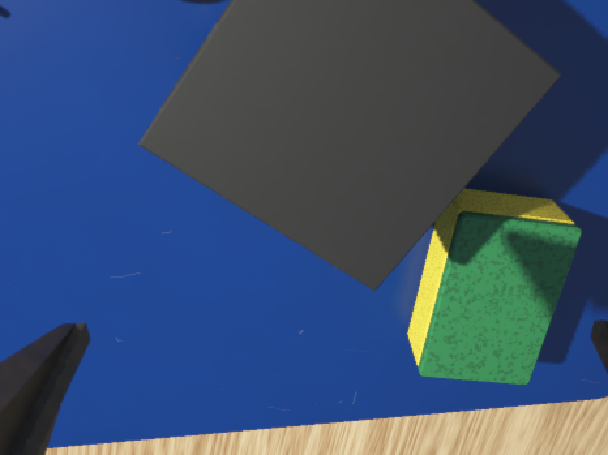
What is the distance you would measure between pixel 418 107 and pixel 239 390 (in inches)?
8.48

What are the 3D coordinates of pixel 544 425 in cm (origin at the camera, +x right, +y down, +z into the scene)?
(14.5, 12.0, 38.8)

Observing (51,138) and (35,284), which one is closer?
(51,138)

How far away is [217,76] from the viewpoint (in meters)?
0.202

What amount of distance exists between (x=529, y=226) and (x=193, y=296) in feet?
0.555

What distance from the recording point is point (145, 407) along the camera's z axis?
36.7 cm

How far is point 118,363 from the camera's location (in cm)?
35.4

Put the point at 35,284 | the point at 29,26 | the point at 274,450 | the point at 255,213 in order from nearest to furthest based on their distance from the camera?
the point at 255,213 < the point at 29,26 < the point at 35,284 < the point at 274,450

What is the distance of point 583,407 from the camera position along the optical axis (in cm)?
38.3

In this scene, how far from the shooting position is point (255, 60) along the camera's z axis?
0.201m

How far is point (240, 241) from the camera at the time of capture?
32.5 centimetres

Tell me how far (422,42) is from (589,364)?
25.1 cm

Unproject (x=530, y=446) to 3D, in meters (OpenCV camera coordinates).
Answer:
(0.139, 0.134, 0.394)

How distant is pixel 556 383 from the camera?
0.372m

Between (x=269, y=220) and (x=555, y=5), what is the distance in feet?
0.542

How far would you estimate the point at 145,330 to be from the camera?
1.134 feet

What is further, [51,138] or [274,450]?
[274,450]
